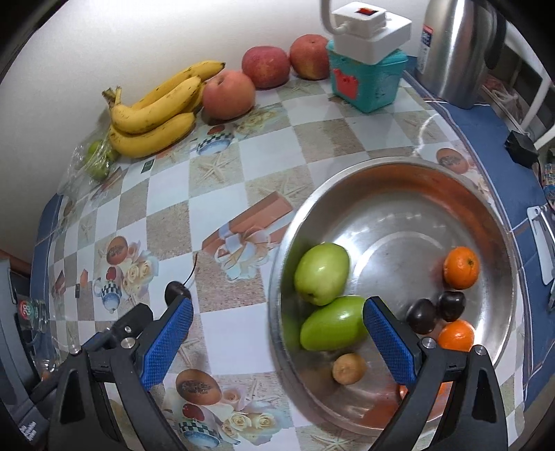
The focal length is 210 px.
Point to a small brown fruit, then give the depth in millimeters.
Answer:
(348, 368), 128 millimeters

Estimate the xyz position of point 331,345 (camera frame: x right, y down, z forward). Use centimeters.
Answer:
(3.8, 7.5, 13.3)

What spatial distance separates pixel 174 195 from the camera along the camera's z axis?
0.756 feet

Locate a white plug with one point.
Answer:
[371,44]

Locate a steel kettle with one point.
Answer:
(457, 45)

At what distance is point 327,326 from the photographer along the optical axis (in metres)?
0.132

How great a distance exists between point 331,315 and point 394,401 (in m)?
0.108

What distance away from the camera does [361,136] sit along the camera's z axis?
0.209 m

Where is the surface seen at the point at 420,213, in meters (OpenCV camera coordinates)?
(0.138, -0.024, 0.170)

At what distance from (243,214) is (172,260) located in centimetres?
9.2

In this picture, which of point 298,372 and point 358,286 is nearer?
point 298,372

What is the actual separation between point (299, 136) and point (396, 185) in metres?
0.120

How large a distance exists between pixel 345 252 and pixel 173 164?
0.778ft

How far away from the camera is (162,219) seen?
8.84 inches

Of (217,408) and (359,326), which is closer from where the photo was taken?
(359,326)

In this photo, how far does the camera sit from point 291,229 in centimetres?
15.9

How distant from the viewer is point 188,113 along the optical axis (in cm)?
24.4

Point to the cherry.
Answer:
[176,290]

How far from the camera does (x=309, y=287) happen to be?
0.137m

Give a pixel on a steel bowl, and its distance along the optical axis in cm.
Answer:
(392, 173), 16.4 cm

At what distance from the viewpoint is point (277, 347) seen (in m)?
0.134

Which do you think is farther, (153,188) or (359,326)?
(153,188)
